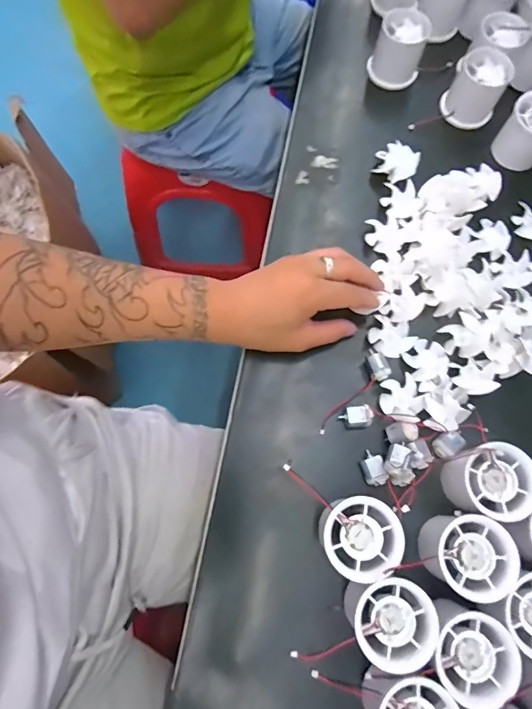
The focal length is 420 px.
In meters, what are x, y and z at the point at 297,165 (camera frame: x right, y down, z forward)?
(0.034, -0.201, 0.452)

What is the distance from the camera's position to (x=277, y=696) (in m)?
0.320

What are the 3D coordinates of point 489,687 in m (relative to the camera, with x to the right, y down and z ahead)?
(0.152, 0.226, 0.288)

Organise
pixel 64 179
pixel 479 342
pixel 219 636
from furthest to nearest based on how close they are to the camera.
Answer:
pixel 64 179, pixel 479 342, pixel 219 636

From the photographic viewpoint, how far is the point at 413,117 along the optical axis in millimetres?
475

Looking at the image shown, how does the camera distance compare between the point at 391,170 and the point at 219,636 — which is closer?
the point at 219,636

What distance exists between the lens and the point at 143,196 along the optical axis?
833 mm

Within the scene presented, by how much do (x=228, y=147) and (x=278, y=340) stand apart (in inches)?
17.58

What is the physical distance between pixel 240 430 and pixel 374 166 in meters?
0.311

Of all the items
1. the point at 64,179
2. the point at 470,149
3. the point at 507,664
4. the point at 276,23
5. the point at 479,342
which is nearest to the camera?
the point at 507,664

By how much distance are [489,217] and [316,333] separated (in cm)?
22.6

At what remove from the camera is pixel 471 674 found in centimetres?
29.2

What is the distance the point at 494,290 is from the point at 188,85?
0.515 meters

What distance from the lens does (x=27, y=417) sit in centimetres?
40.8

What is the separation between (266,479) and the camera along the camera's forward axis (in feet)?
1.215

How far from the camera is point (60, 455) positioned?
1.326 ft

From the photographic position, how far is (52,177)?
0.902m

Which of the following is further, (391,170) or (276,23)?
(276,23)

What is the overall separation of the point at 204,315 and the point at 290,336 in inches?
2.93

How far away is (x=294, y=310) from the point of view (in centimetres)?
34.0

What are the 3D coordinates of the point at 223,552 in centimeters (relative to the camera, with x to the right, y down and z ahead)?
(-3.5, 16.3, 35.0)

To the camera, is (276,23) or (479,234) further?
(276,23)

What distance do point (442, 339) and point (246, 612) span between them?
0.956ft
